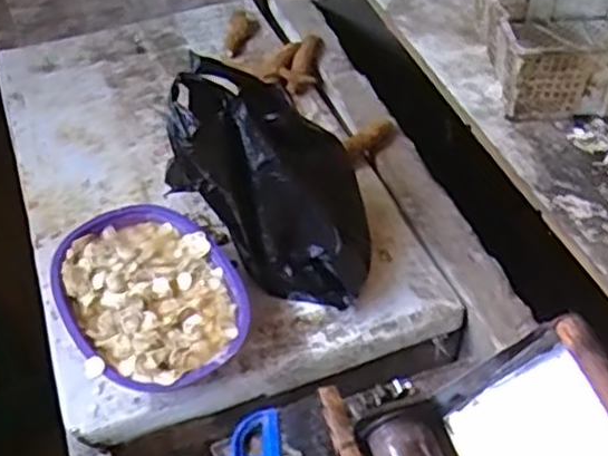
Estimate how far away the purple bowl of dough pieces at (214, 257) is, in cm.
104.7
